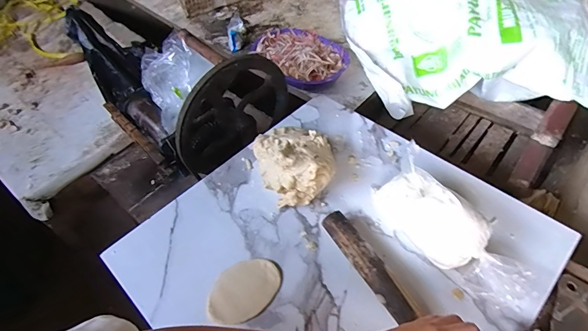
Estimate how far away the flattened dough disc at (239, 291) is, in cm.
49.6
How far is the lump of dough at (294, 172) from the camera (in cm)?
59.6
